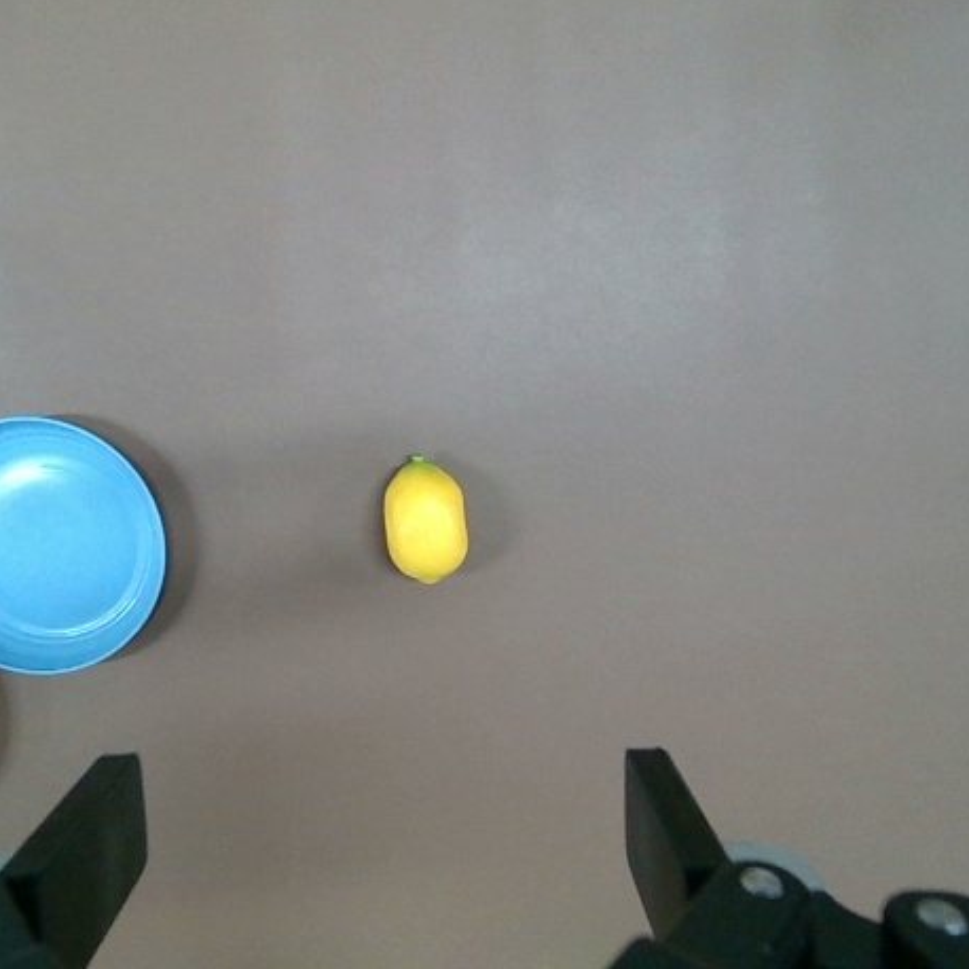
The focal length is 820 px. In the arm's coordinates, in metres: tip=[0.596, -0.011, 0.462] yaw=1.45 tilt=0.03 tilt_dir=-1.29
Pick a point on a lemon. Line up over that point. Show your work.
Lemon: at (424, 502)
Where the gripper would land: (436, 470)
Offset right in the image: about -0.009 m
Offset up in the image: about -0.020 m
Image right, in the arm's axes = (cos(yaw), sin(yaw)) = (cos(1.45), sin(1.45)) = (0.121, 0.993)
Image up, in the arm's axes = (-sin(yaw), cos(yaw)) = (-0.993, 0.121)
Move = offset right * image right + offset up * image up = -0.009 * (0.121, 0.993) + (-0.020) * (-0.993, 0.121) = (0.019, -0.011) m
New position = tip + move = (0.596, -0.011) + (0.019, -0.011) = (0.615, -0.022) m
Length of the move = sqrt(0.019^2 + (-0.011)^2) = 0.022 m
Already lined up (within 0.02 m)? 0.022 >= 0.02, so no
